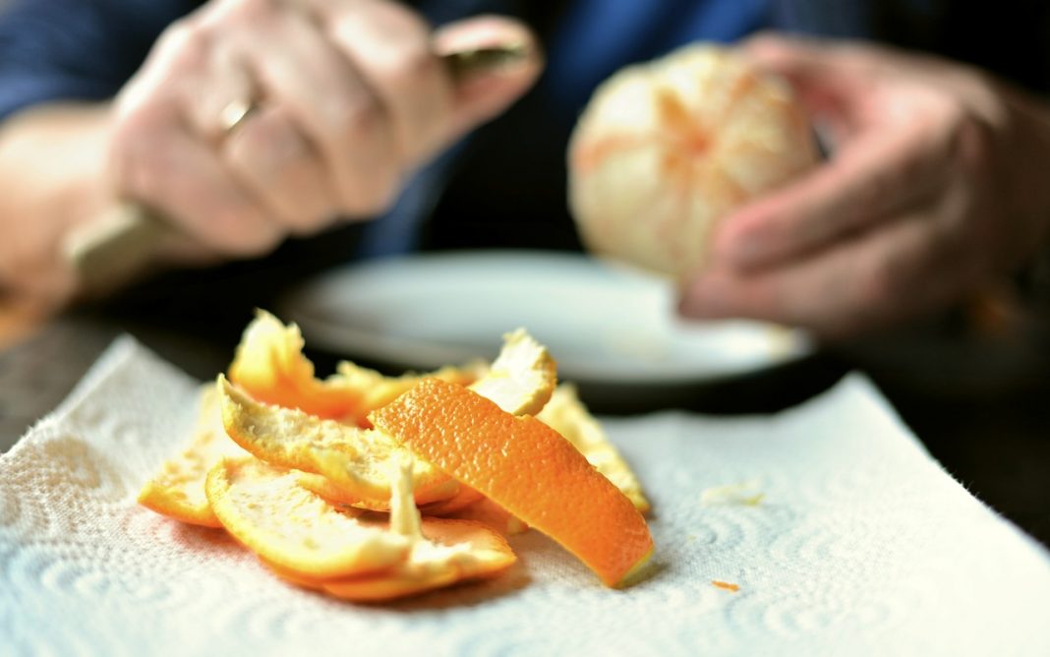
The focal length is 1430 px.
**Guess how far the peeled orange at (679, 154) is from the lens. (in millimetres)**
~409 millimetres.

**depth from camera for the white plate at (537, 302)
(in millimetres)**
~509 millimetres.

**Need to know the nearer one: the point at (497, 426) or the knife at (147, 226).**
The point at (497, 426).

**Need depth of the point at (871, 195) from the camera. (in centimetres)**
~43.7 centimetres.

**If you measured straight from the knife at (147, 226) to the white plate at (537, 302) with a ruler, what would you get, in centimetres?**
~14.4 centimetres.

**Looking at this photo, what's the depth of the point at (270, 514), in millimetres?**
~259 millimetres.

